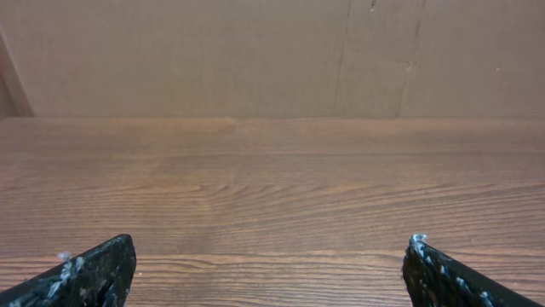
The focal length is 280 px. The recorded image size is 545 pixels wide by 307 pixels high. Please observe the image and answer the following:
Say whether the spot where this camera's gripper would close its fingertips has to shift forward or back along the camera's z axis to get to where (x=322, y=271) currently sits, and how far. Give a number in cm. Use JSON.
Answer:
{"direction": "forward", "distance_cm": 18.4}

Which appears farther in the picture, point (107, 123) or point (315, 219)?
point (107, 123)

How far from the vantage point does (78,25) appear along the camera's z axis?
514mm

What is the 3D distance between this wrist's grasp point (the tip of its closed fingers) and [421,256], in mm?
48

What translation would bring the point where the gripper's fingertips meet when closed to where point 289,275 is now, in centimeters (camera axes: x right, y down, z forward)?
(1.7, 8.7, 18.0)

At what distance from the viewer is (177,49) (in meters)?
0.543

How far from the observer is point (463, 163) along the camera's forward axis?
0.463 metres

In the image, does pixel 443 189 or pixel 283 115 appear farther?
pixel 283 115

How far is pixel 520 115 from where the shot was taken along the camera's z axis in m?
0.641

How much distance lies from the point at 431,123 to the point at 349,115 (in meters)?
0.177

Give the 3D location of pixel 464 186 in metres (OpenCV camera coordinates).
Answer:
(0.285, 0.048, 0.409)

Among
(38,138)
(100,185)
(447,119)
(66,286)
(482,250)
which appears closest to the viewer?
(66,286)

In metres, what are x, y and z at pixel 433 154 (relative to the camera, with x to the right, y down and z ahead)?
(0.284, 0.001, 0.487)

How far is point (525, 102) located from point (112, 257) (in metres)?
0.841

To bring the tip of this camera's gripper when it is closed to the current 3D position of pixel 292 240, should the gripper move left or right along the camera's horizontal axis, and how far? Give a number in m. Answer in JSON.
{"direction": "right", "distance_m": 0.023}

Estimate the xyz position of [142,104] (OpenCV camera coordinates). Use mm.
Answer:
(-281, -107, 593)

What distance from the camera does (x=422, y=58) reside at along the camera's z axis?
0.569 meters

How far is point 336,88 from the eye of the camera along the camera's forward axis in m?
0.592

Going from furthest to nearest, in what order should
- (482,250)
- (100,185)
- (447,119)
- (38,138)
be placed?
1. (447,119)
2. (38,138)
3. (100,185)
4. (482,250)

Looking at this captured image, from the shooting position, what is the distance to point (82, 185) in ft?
1.299

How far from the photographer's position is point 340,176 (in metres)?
0.423

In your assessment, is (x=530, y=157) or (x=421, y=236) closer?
(x=421, y=236)

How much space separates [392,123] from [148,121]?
0.525 meters

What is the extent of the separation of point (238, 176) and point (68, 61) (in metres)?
0.435

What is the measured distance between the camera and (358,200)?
14.79 inches

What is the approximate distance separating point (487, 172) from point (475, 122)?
22.5cm

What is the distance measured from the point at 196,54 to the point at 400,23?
0.405m
